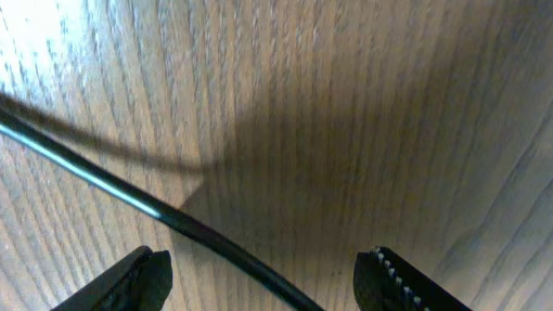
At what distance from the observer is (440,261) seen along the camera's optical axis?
12.6 centimetres

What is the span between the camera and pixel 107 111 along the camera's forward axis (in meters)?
0.082

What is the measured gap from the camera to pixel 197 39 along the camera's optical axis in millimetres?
76

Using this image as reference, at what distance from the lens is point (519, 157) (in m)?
0.105

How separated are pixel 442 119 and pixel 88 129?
9.1 cm

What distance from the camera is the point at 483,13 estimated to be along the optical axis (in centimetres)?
8.0

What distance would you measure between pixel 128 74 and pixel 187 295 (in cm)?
7.9

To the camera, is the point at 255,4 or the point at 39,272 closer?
the point at 255,4

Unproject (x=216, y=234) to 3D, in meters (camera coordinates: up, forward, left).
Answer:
(-0.023, 0.103, 0.018)

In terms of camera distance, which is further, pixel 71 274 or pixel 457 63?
pixel 71 274

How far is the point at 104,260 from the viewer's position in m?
0.107

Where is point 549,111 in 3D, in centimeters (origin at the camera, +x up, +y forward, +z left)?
(1.2, 9.7, -7.4)

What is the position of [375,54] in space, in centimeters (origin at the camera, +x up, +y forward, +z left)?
(2.4, 8.3, -2.3)

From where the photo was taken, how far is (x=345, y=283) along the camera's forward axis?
0.126m

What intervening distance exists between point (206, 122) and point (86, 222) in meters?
0.048

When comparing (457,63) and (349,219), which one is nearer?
(457,63)

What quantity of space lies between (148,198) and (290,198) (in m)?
0.039

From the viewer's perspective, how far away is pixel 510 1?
0.261 ft

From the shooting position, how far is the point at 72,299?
0.214ft

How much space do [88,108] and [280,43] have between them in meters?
0.047

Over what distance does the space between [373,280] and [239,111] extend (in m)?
0.056
